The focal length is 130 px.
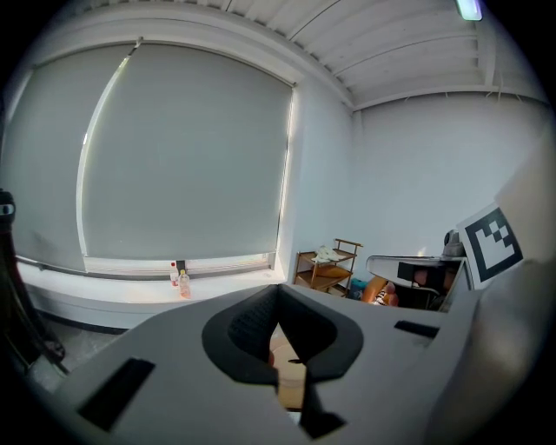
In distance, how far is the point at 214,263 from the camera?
4.462 feet

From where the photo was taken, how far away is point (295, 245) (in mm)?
1432

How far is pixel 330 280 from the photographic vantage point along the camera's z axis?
1.38 meters

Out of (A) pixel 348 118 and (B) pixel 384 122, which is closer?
(B) pixel 384 122

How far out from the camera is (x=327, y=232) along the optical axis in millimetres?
1744

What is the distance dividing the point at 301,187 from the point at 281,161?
0.42m

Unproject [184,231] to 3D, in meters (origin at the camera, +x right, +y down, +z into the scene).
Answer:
(-0.841, 0.104, 1.032)

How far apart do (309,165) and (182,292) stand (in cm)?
179.9

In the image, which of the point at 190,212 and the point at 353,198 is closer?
the point at 190,212

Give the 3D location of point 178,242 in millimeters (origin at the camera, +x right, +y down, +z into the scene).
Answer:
(-898, 206, 1009)

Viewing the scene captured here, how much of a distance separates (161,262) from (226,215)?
825 millimetres

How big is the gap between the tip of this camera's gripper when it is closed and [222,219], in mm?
1231

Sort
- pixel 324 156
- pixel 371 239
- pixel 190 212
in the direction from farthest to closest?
pixel 371 239, pixel 324 156, pixel 190 212

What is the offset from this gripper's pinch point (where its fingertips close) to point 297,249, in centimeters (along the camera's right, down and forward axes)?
(20.2, 27.3, 134.2)

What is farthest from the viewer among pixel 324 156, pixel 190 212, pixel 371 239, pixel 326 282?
pixel 371 239

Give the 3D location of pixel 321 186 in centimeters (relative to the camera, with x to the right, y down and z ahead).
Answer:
(53.3, -41.6, 156.4)

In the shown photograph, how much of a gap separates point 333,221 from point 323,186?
52.7cm

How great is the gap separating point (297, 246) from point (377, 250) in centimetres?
132.2

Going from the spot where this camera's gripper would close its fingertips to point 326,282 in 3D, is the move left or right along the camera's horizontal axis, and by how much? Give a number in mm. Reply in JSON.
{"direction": "right", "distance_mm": 515}

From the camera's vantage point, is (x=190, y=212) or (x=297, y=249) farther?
(x=297, y=249)

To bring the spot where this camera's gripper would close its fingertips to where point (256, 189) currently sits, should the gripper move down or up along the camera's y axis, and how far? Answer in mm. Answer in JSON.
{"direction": "up", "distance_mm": 381}

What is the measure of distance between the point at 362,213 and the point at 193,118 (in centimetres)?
250.0

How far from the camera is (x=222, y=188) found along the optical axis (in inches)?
46.23

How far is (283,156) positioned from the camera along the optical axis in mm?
1492

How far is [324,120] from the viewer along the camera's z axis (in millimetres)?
1484

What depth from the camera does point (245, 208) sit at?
1325 mm

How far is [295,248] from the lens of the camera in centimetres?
143.6
